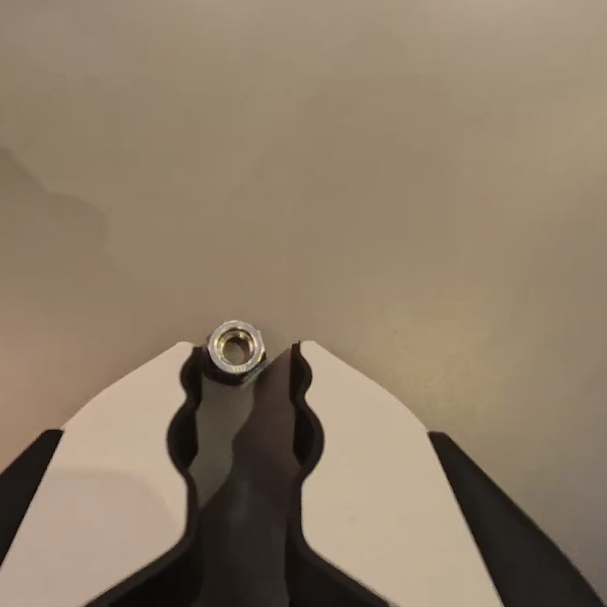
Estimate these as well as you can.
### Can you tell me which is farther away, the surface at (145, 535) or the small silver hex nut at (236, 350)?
The small silver hex nut at (236, 350)

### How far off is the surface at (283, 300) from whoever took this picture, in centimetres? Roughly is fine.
Around 15 cm

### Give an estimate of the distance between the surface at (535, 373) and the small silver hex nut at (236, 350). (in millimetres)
Around 92 mm

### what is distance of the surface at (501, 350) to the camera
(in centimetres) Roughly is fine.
Around 15 cm

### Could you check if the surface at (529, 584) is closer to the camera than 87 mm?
Yes

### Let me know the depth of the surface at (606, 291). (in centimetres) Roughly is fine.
Around 17 cm

